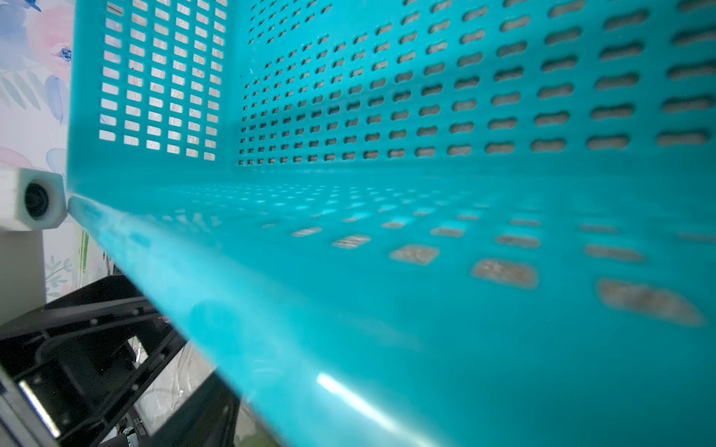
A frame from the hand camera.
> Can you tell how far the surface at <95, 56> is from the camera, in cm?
19.2 cm
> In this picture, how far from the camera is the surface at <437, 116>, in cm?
12.3 cm
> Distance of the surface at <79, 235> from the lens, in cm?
58.1 cm
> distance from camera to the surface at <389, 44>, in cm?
14.1 cm
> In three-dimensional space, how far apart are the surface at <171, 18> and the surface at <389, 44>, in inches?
8.0 in
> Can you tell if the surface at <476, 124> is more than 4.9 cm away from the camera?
Yes
